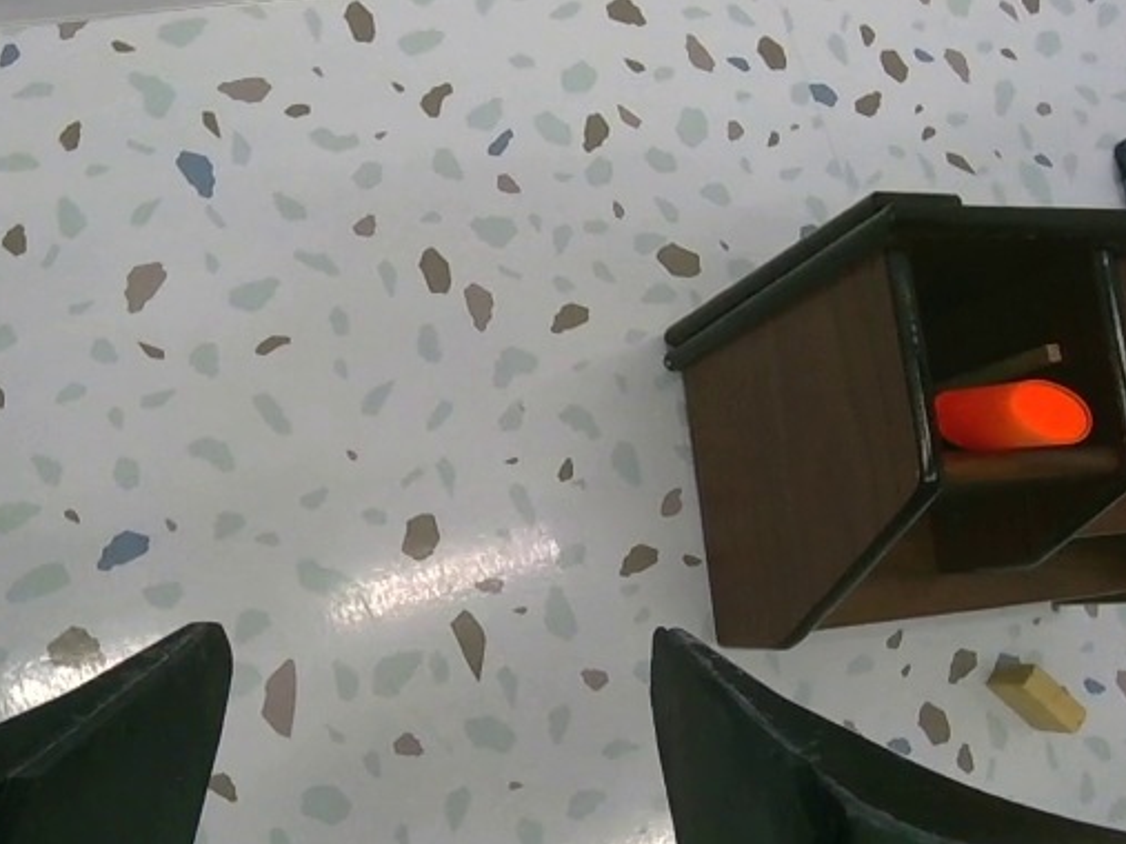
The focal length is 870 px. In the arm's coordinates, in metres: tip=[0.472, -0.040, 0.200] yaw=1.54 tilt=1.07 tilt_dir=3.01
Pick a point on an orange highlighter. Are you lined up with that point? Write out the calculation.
Orange highlighter: pixel (1036, 414)
Where the gripper would land if it went straight down: (359, 671)
Gap right in the picture: about 0.167 m
Gap up in the picture: about 0.065 m
Picture right, in the arm's axes = (cos(yaw), sin(yaw)) = (cos(1.54), sin(1.54)) = (0.031, 1.000)
Picture up, in the arm's axes = (-sin(yaw), cos(yaw)) = (-1.000, 0.031)
Move = gap right * picture right + gap up * picture up = 0.167 * (0.031, 1.000) + 0.065 * (-1.000, 0.031) = (-0.060, 0.169) m
New position = tip + move = (0.472, -0.040) + (-0.060, 0.169) = (0.412, 0.129) m
Distance to move = sqrt((-0.060)^2 + 0.169^2) = 0.179 m
Lined up (within 0.02 m)? 0.179 >= 0.02, so no
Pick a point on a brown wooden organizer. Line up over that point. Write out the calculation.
Brown wooden organizer: pixel (842, 520)
Where the gripper would land if it went straight down: (359, 671)
Gap right in the picture: about 0.145 m
Gap up in the picture: about 0.046 m
Picture right, in the arm's axes = (cos(yaw), sin(yaw)) = (cos(1.54), sin(1.54)) = (0.031, 1.000)
Picture up, in the arm's axes = (-sin(yaw), cos(yaw)) = (-1.000, 0.031)
Move = gap right * picture right + gap up * picture up = 0.145 * (0.031, 1.000) + 0.046 * (-1.000, 0.031) = (-0.042, 0.146) m
New position = tip + move = (0.472, -0.040) + (-0.042, 0.146) = (0.430, 0.106) m
Distance to move = sqrt((-0.042)^2 + 0.146^2) = 0.152 m
Lined up to begin with (within 0.02 m)? 0.152 >= 0.02, so no
